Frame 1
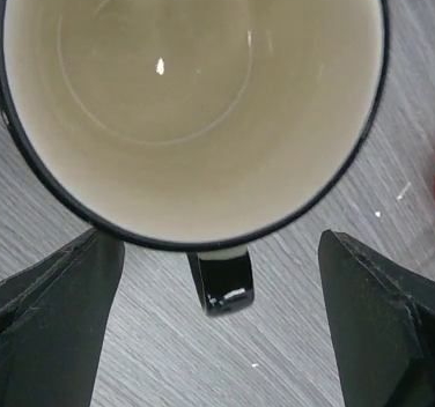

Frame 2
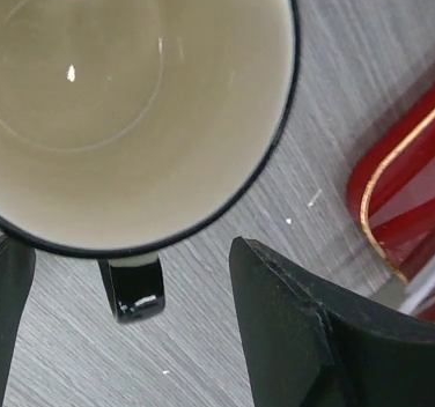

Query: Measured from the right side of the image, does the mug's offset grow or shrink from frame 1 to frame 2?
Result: Grow.
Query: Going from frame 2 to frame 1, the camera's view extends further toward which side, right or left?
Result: Left.
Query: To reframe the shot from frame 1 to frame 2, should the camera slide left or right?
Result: Right.
